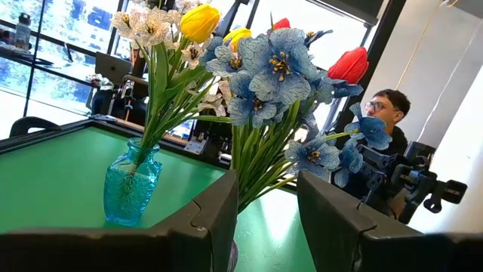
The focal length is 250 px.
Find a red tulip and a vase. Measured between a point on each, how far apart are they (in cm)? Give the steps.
Red tulip: at (348, 70), depth: about 22.5 cm
Vase: at (133, 173), depth: about 33.9 cm
Offset in the image plane: about 27.4 cm
Depth offset = 33.9 - 22.5 = 11.4 cm
Distance = sqrt(offset in the image plane^2 + depth offset^2) = sqrt(27.4^2 + 11.4^2) = 29.7 cm
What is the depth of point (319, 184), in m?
0.089
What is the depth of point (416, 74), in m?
2.911
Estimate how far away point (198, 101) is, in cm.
31.2
